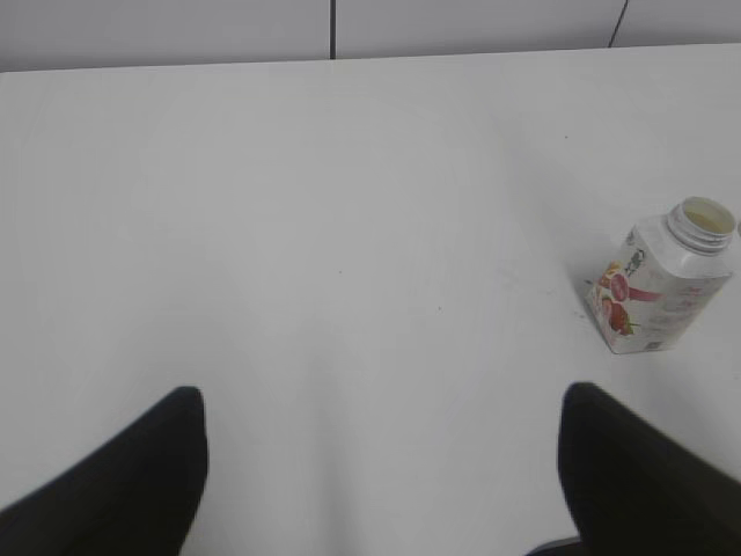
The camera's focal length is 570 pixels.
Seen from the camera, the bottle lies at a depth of 334 mm.
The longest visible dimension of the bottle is 122 mm.
